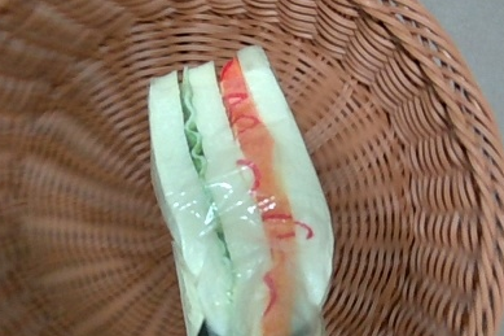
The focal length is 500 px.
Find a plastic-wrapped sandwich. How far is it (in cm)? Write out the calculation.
Position in the image: (236, 228)
Endpoints: (177, 276), (333, 248)
Size in the image = sqrt((333 - 177)^2 + (276 - 248)^2) = 158 px
Physical size: about 4.5 cm
Depth = focal length * physical size / size in the image = 500 * 4.5 / 158 = 14.2 cm
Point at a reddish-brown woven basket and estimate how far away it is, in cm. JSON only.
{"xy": [426, 152], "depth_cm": 24.4}
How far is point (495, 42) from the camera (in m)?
0.263
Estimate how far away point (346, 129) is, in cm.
25.8
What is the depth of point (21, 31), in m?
0.231
